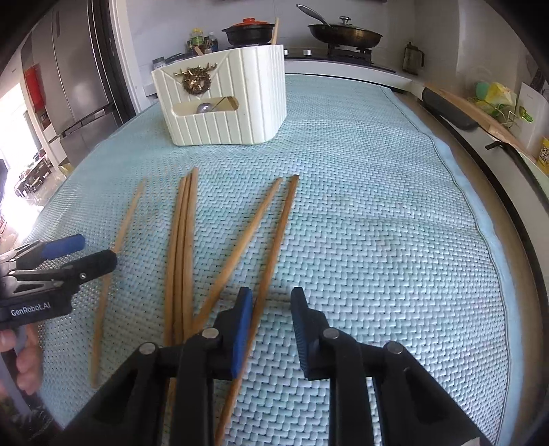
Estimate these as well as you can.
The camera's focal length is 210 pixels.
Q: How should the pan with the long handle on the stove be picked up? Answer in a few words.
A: By its long handle
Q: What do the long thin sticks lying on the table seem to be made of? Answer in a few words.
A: Wood or bamboo
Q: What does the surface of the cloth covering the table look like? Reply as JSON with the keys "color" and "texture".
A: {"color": "light blue", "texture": "quilted, bumpy"}
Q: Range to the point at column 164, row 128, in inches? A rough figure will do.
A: 13 inches
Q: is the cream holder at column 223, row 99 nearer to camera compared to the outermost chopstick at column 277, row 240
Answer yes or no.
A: No
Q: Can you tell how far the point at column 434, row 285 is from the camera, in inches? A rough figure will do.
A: 5 inches
